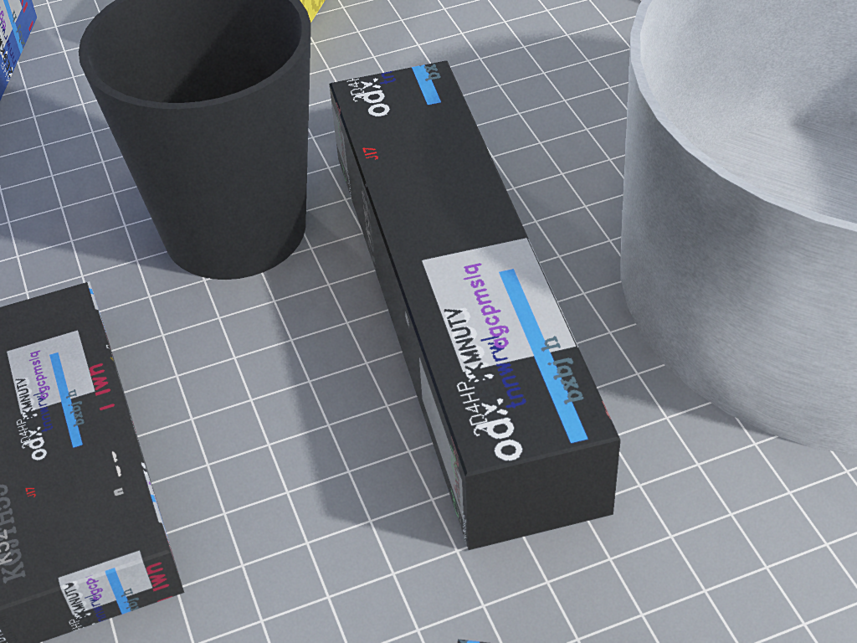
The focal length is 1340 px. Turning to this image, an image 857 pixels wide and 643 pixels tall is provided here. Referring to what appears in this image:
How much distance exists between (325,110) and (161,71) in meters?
0.089

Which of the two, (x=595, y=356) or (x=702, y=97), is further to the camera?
(x=702, y=97)

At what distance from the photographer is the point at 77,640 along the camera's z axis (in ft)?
1.276

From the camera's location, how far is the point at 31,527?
389 mm

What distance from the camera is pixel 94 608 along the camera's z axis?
38.6 centimetres

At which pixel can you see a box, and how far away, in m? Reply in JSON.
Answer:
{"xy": [473, 311], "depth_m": 0.418}

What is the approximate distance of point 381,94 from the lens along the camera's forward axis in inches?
19.51

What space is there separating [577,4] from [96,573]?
34.5cm

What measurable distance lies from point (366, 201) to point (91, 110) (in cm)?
16.0

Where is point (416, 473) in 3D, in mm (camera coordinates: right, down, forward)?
(-4, 48, 424)

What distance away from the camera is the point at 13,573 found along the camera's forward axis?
0.378 metres

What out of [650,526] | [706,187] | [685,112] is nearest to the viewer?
[706,187]

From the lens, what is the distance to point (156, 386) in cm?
45.4

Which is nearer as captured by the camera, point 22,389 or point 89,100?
point 22,389

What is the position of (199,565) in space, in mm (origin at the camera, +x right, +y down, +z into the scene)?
(-69, 74, 405)

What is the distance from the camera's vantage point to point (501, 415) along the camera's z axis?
389 mm

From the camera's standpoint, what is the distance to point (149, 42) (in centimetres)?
47.3

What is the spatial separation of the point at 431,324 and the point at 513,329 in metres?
0.026
